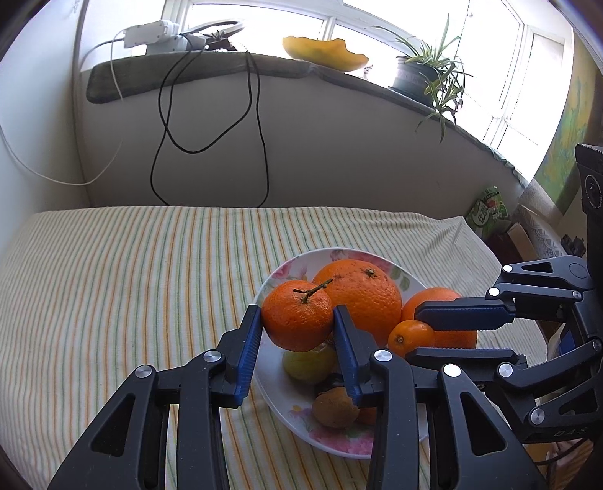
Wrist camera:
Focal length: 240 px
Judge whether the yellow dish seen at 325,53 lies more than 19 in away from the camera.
Nope.
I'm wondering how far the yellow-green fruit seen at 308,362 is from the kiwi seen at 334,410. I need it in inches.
1.4 in.
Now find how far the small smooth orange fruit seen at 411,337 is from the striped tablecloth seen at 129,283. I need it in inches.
8.6 in.
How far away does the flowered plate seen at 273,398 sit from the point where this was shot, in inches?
4.4 in.
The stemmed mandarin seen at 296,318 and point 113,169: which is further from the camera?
Point 113,169.
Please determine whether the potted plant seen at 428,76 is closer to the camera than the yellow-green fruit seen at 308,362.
Nope.
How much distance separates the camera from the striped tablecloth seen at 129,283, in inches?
6.6 in.
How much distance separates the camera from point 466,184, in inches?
24.9 in.
